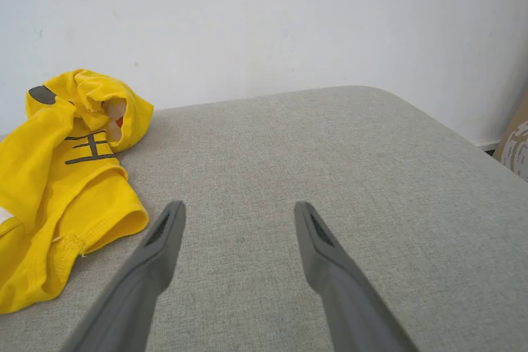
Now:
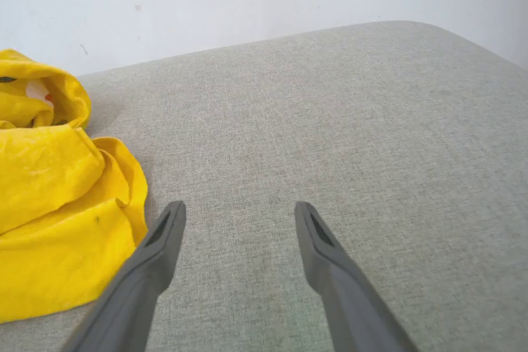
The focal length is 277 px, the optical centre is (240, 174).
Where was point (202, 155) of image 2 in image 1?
[186, 201]
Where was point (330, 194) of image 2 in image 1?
[283, 236]
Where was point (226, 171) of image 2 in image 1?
[204, 215]
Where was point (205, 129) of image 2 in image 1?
[189, 179]
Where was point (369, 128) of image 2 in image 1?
[317, 183]
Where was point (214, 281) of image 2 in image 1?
[190, 302]
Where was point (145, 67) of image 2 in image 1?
hidden
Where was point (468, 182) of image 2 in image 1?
[386, 228]
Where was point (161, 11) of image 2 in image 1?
[157, 68]
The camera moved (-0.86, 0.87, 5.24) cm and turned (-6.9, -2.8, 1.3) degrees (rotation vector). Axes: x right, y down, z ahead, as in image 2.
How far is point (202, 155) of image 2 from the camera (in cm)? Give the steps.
In image 1: (186, 201)
Lens distortion: small
With the camera's turn undone = (186, 201) rotated by (6.9, 2.8, -1.3) degrees = (200, 169)
Shift in y = 169 − 155 = 14 px
Pixels from centre = 169 − 174 = -5 px
Depth = (focal length × move down − pixels from centre × move ahead) / shift = (277 × 0.87 − (-5) × 5.24) / 14 = (240.99 − (-26.2)) / 14 = 267.19 / 14 = 19.1 cm
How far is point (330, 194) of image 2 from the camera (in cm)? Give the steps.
In image 1: (283, 236)
Lens distortion: small
With the camera's turn undone = (283, 236) rotated by (6.9, 2.8, -1.3) degrees = (297, 201)
Shift in x = 297 − 330 = -33 px
Pixels from centre = 297 − 240 = 57 px
Depth = (focal length × move right − pixels from centre × move ahead) / shift = (277 × (-0.86) − 57 × 5.24) / (-33) = (-238.22 − 298.68) / (-33) = -536.9 / (-33) = 16.3 cm
